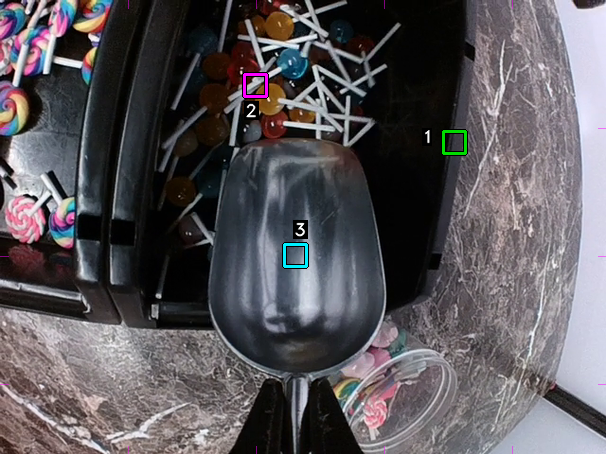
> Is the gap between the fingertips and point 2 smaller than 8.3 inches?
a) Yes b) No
a
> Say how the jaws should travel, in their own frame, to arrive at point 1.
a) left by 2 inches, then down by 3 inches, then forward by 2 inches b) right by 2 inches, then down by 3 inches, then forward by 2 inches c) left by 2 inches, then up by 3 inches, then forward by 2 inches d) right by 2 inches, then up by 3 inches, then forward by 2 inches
d
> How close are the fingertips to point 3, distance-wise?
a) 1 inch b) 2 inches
b
